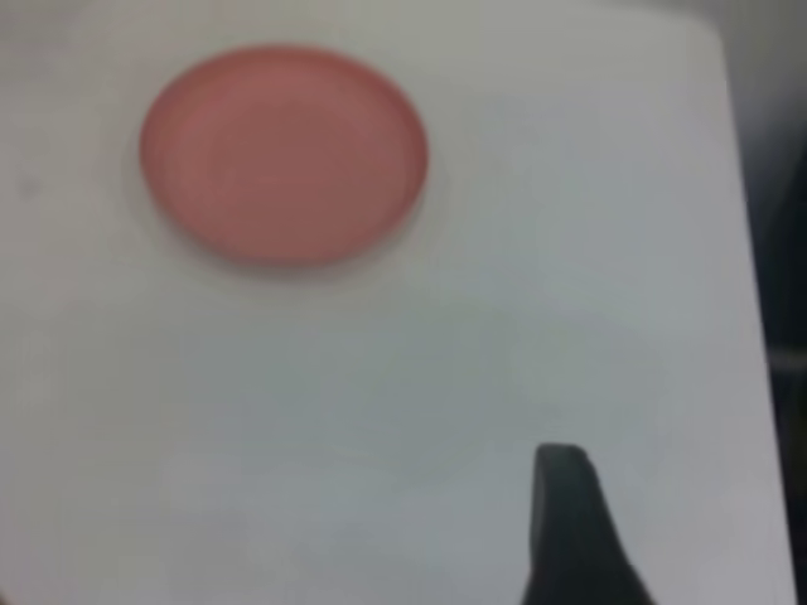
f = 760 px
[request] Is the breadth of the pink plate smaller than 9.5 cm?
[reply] no
